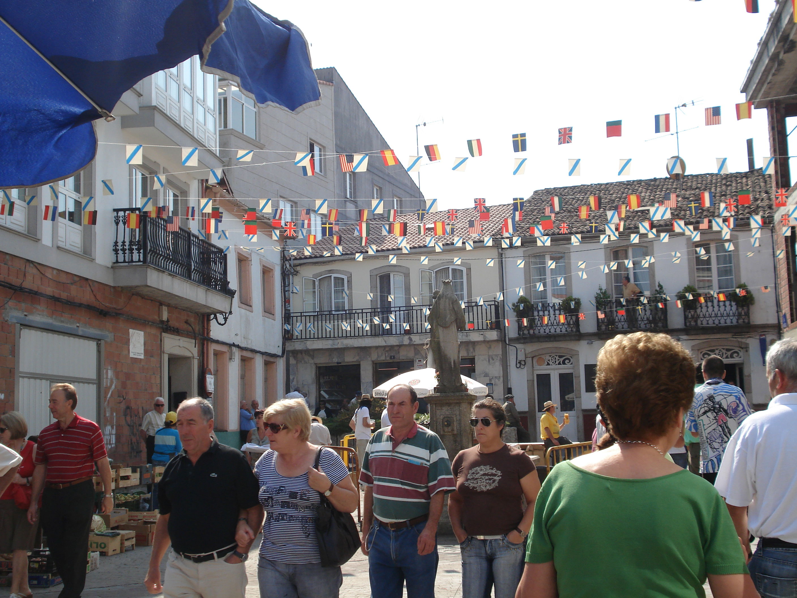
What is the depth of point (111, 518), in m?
10.12
